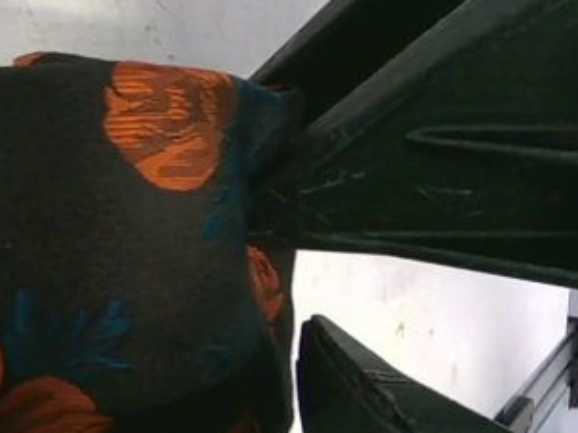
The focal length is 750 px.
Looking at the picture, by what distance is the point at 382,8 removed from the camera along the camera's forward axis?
173 mm

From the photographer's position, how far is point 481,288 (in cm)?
47.4

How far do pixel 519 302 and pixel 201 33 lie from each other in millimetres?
423

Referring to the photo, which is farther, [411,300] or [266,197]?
[411,300]

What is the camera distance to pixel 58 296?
0.109 meters

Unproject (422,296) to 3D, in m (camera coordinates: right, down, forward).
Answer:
(0.064, 0.039, 0.380)

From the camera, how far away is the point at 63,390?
0.109 m

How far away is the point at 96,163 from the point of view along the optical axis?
111 millimetres

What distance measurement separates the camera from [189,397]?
115mm

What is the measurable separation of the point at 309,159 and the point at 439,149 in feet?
0.074

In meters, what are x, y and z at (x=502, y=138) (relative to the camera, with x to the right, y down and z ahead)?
(0.036, -0.013, 0.137)

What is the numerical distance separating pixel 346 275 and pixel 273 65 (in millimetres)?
136

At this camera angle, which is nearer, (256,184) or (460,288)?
(256,184)

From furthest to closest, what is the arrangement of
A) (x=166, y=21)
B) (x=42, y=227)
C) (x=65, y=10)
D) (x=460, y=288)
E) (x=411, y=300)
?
1. (x=460, y=288)
2. (x=411, y=300)
3. (x=166, y=21)
4. (x=65, y=10)
5. (x=42, y=227)

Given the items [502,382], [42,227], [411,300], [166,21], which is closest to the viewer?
[42,227]

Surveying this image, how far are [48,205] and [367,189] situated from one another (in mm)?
58

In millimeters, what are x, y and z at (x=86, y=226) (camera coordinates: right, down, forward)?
(-30, 1, 110)

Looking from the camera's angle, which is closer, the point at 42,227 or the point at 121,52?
the point at 42,227

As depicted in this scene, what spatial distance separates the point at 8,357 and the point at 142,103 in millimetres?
44

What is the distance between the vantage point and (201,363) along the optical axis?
0.116 m

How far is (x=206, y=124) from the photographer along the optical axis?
0.120 m

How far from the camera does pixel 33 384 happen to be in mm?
109

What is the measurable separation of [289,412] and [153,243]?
0.045 m
